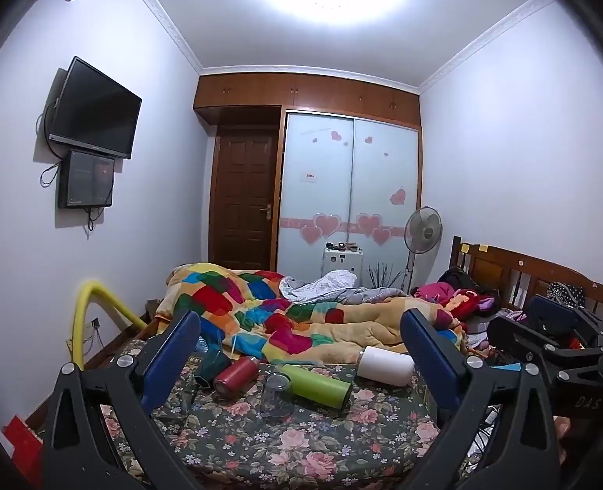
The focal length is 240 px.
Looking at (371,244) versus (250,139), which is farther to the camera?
(250,139)

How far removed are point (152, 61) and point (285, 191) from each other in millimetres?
1775

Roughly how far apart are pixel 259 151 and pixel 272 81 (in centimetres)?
95.1

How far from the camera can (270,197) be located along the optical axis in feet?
9.621

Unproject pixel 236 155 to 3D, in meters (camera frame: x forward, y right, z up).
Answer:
(2.845, -0.830, 1.149)

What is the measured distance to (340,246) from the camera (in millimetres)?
2224

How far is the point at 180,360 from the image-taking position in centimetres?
8.6

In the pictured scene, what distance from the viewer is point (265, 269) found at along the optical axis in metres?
3.050

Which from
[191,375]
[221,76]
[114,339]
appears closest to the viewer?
[191,375]

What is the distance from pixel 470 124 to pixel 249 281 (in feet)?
6.621

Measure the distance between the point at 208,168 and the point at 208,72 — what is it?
125.7cm

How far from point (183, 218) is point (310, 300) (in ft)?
6.157

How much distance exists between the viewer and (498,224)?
47.39 inches

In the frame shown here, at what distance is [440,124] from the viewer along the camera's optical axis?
6.046 ft

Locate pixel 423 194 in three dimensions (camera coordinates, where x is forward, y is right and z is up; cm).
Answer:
(231.4, 132.0, 54.6)

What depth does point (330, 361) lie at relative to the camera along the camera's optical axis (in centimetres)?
74.3

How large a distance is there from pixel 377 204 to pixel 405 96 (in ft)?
4.500

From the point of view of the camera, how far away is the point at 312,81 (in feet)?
6.996

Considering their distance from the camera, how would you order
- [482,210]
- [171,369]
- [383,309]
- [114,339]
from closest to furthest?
[171,369]
[383,309]
[114,339]
[482,210]

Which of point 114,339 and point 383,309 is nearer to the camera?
point 383,309

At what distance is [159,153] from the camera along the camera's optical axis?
5.491ft

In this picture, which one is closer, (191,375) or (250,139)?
(191,375)

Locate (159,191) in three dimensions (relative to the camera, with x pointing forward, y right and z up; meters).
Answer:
(1.774, -1.225, 0.460)
